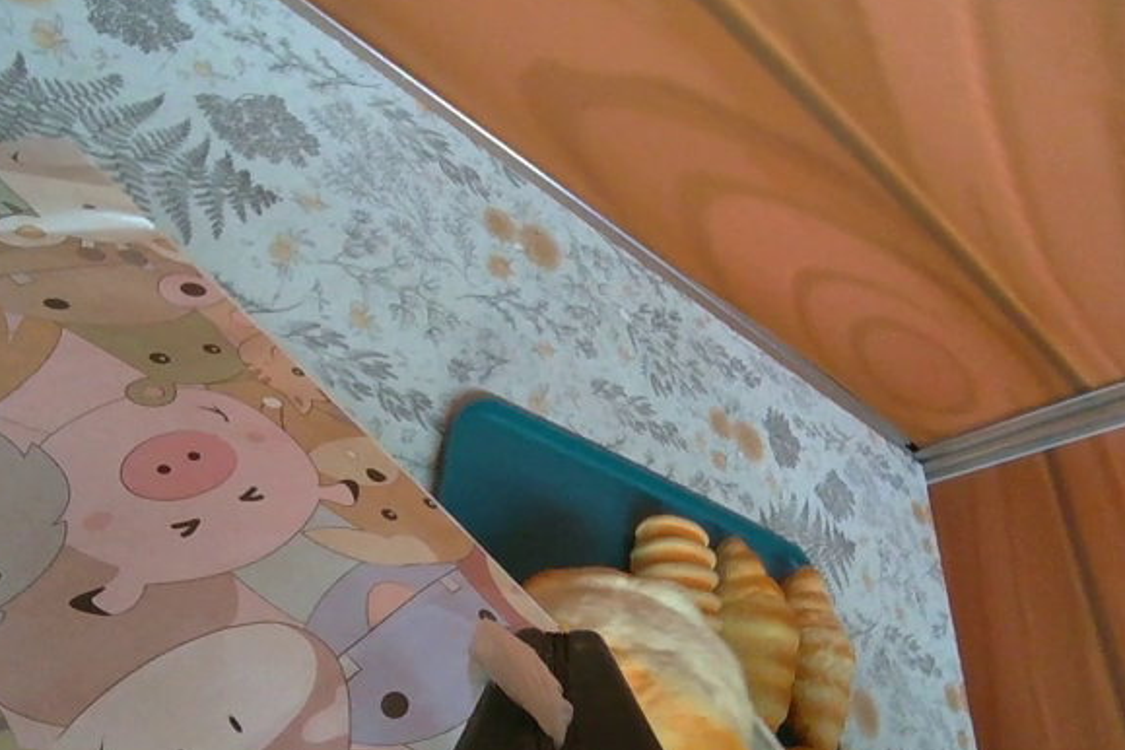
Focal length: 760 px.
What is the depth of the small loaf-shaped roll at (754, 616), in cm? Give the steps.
Actual span: about 11.3 cm
Edge pixels: (721, 546), (792, 697)
Apparent span = sqrt((792 - 721)^2 + (697 - 546)^2) = 167 px
Depth = focal length * actual span / apparent span = 760 * 11.3 / 167 = 51.4 cm
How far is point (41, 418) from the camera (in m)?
0.212
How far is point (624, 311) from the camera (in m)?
0.632
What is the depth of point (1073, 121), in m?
0.579
